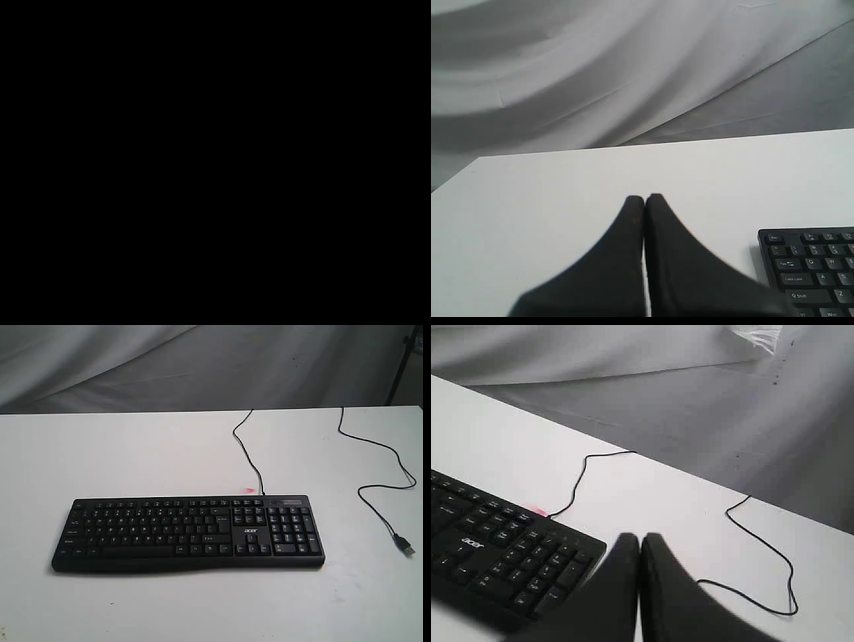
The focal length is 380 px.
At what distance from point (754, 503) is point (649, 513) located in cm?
23.7

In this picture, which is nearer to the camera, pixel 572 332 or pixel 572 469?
pixel 572 469

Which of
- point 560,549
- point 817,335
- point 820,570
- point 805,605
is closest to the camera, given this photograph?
point 560,549

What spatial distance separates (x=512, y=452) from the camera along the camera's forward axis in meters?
0.59

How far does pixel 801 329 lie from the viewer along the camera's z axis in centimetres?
108.8

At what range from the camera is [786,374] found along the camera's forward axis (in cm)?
114.5

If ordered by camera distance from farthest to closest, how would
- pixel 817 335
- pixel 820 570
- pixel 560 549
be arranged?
pixel 817 335
pixel 820 570
pixel 560 549

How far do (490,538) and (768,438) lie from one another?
1043 mm

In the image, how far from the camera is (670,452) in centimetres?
131.9

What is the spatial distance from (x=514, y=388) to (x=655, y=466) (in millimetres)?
860

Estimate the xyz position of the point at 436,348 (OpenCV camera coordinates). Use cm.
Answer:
(-72.2, -47.1, 130.8)

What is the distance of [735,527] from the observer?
1.936 ft

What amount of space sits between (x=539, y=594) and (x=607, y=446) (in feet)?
1.39

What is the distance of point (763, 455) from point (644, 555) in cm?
123.2

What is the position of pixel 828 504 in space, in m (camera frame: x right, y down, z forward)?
(0.617, 0.069, 1.280)

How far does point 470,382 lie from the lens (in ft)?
4.42

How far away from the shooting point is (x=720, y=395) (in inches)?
47.53

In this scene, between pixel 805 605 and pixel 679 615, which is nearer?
pixel 679 615

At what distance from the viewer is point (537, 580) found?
0.35 metres

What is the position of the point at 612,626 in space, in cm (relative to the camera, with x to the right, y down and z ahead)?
(-0.5, 2.4, 6.4)

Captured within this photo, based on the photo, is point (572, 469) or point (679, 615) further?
point (572, 469)

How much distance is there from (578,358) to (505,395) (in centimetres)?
32.2

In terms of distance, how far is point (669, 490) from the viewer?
2.073 feet
